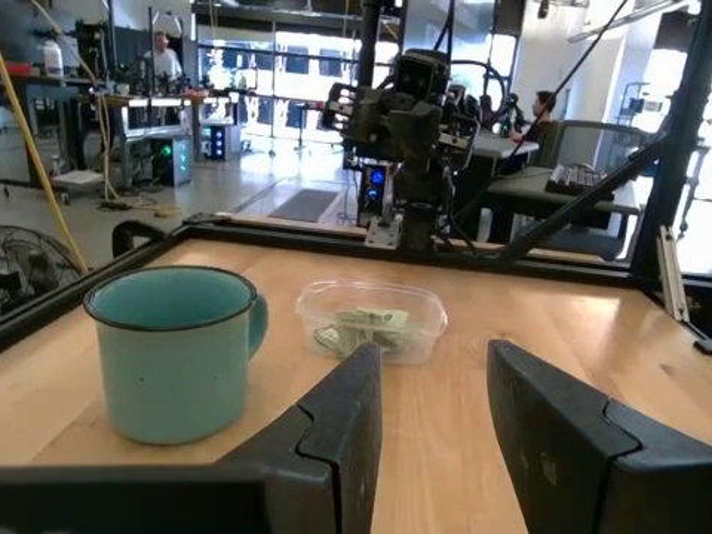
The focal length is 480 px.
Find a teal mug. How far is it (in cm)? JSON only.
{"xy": [196, 328], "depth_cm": 30.0}
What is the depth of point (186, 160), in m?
4.327
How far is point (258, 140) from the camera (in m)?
4.816
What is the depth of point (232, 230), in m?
0.787
